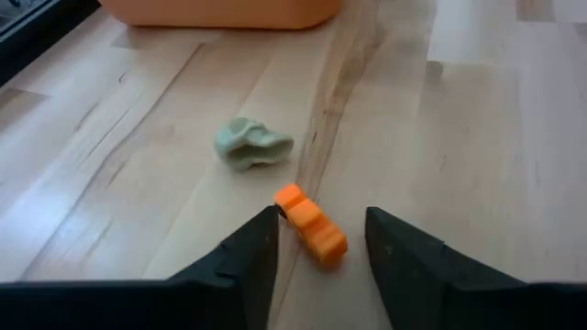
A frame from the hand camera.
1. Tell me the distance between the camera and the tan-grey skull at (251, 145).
0.125 m
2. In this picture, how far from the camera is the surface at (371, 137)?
0.136 m
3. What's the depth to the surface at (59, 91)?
0.193 m
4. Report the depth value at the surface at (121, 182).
0.142 m
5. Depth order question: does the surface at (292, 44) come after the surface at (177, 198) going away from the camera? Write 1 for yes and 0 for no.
1
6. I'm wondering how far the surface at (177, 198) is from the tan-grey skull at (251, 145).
0.042 m
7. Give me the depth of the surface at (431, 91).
0.147 m
